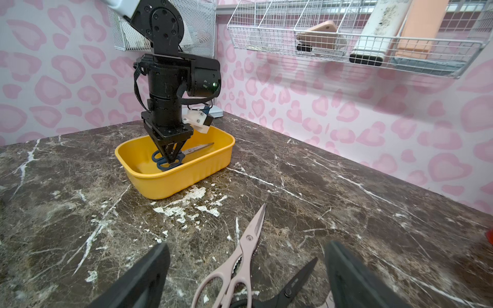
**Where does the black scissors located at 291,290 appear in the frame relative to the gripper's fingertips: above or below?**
below

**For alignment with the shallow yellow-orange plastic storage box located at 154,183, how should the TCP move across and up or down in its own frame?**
left 16.2 centimetres, then down 9.3 centimetres

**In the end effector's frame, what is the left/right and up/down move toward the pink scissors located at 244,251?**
left 0.2 centimetres, then down 14.7 centimetres

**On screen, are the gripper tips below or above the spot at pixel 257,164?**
below

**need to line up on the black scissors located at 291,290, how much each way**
right 6.0 centimetres, then down 15.9 centimetres

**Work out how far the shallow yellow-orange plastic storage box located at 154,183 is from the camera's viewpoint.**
approx. 30.8 centimetres

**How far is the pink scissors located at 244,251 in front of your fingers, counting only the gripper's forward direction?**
approx. 10.6 centimetres

